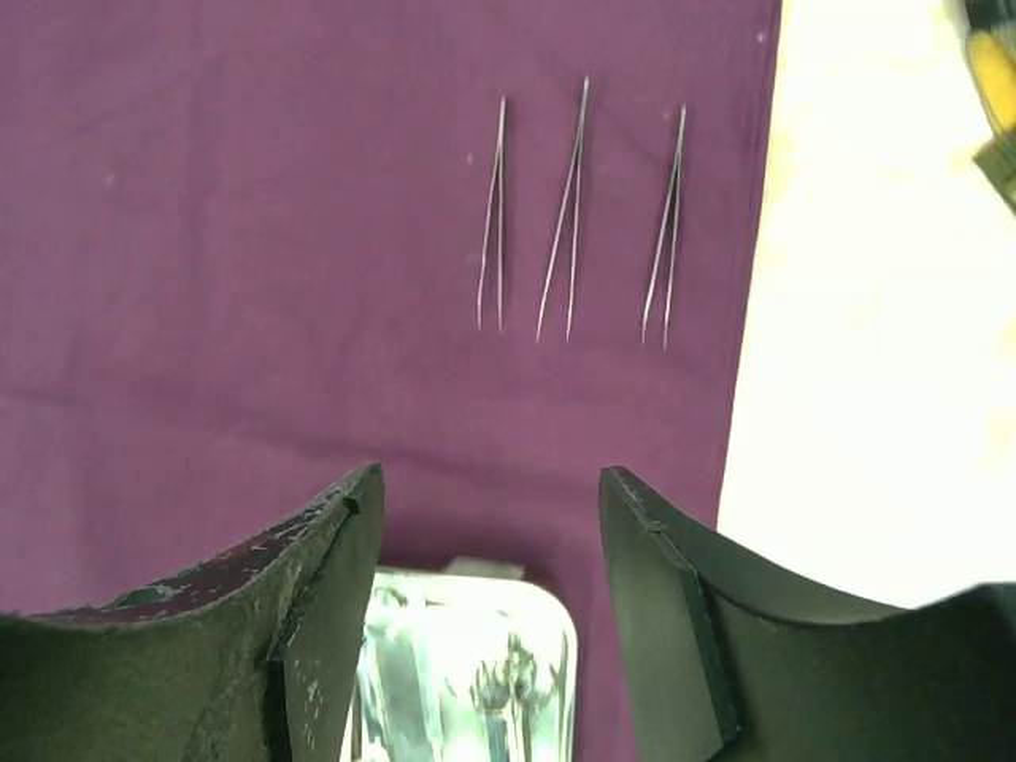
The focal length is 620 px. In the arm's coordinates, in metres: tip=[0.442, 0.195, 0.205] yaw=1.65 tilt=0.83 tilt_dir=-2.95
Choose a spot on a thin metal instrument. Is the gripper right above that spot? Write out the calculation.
Thin metal instrument: pixel (580, 130)
Going straight down, the gripper lands at: (538, 408)
Offset right in the picture ≈ 0.020 m
Offset up in the picture ≈ 0.142 m
Picture right, in the arm's axes = (cos(yaw), sin(yaw)) = (cos(1.65), sin(1.65)) = (-0.079, 0.997)
Picture up, in the arm's axes = (-sin(yaw), cos(yaw)) = (-0.997, -0.079)
Move = offset right × picture right + offset up × picture up = 0.020 × (-0.079, 0.997) + 0.142 × (-0.997, -0.079) = (-0.143, 0.009) m
New position = tip + move = (0.442, 0.195) + (-0.143, 0.009) = (0.299, 0.204) m
Length of the move = √((-0.143)² + 0.009²) = 0.143 m
Lined up (within 0.02 m)? 0.143 ≥ 0.02, so no
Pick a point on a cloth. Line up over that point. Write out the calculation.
Cloth: pixel (245, 183)
Going straight down, the gripper lands at: (538, 408)
Offset right in the picture ≈ -0.163 m
Offset up in the picture ≈ 0.121 m
Picture right, in the arm's axes = (cos(yaw), sin(yaw)) = (cos(1.65), sin(1.65)) = (-0.079, 0.997)
Picture up, in the arm's axes = (-sin(yaw), cos(yaw)) = (-0.997, -0.079)
Move = offset right × picture right + offset up × picture up = -0.163 × (-0.079, 0.997) + 0.121 × (-0.997, -0.079) = (-0.108, -0.172) m
New position = tip + move = (0.442, 0.195) + (-0.108, -0.172) = (0.334, 0.023) m
Length of the move = √((-0.108)² + (-0.172)²) = 0.203 m
Lined up to begin with (within 0.02 m)? 0.203 ≥ 0.02, so no
